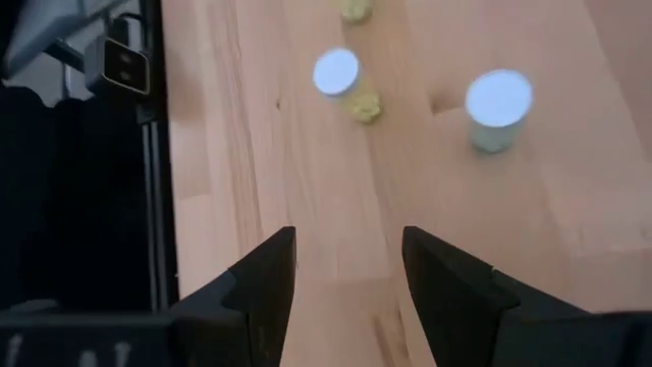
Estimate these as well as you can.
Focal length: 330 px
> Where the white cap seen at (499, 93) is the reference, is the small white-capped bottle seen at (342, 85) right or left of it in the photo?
Left.
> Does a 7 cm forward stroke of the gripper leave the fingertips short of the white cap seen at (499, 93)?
No.
